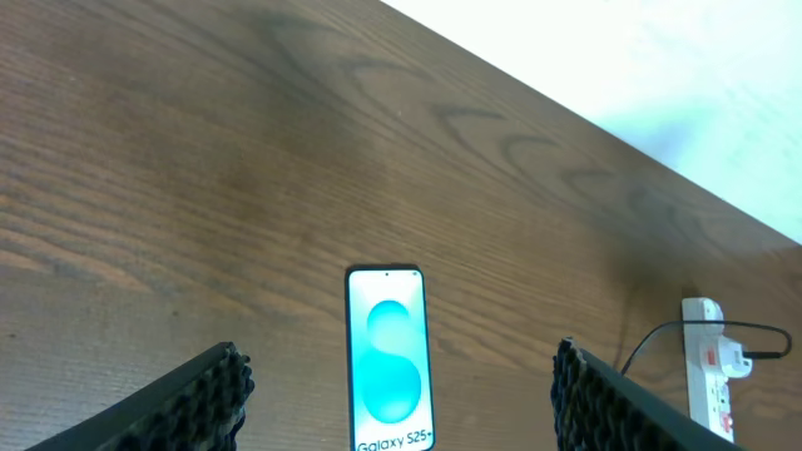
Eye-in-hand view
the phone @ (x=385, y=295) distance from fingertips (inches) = 10.4
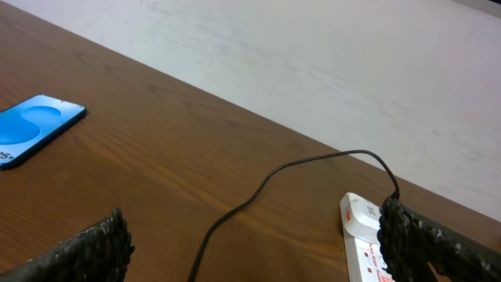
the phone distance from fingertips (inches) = 15.1
